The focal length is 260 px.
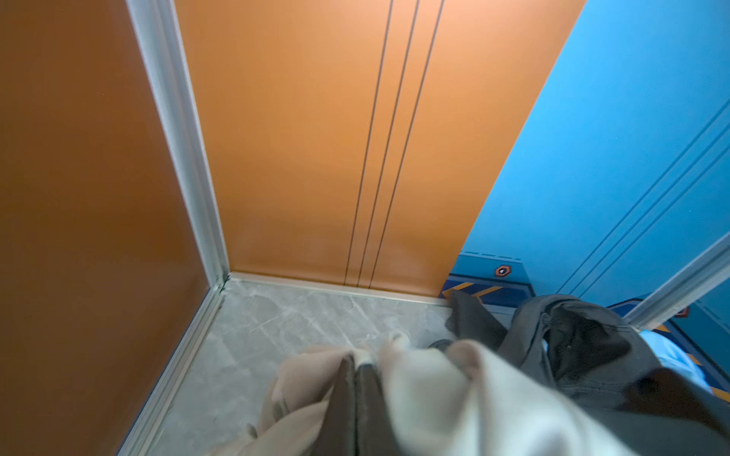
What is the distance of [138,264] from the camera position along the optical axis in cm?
42.9

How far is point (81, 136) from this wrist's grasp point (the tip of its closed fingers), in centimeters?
42.4

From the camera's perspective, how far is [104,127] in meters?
0.337

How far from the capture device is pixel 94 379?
1.234 ft

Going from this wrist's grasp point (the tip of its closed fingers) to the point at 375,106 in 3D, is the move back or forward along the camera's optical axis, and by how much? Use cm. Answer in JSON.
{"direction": "forward", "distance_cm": 36.1}

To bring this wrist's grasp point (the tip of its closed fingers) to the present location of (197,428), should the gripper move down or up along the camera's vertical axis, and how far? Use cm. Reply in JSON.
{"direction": "down", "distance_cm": 27.5}

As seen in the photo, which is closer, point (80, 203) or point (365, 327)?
point (80, 203)

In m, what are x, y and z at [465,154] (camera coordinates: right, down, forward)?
(0.215, -0.127, 0.502)

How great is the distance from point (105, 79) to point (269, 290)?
0.482 metres

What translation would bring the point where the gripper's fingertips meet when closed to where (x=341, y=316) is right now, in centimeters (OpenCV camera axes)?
(-3.9, 16.4, 53.9)

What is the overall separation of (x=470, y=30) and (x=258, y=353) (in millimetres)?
672

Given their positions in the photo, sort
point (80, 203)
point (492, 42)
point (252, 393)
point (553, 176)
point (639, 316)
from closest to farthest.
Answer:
point (80, 203), point (492, 42), point (252, 393), point (553, 176), point (639, 316)

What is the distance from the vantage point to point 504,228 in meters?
0.601

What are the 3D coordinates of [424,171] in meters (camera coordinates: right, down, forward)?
(0.138, -0.102, 0.525)

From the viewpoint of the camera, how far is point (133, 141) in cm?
38.6

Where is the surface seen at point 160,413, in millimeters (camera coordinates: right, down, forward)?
(-344, 311, 447)

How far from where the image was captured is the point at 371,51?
40.8cm

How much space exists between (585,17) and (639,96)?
17.5cm

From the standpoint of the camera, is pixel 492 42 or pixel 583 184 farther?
pixel 583 184

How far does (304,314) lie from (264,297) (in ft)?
0.362

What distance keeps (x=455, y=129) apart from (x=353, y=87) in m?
0.201

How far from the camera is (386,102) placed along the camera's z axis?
45.2cm

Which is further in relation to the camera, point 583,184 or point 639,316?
point 639,316

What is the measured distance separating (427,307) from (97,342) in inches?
25.69

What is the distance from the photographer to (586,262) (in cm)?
65.6

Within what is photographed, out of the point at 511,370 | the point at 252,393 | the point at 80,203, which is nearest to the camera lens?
the point at 511,370

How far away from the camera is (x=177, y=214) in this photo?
51.0 centimetres
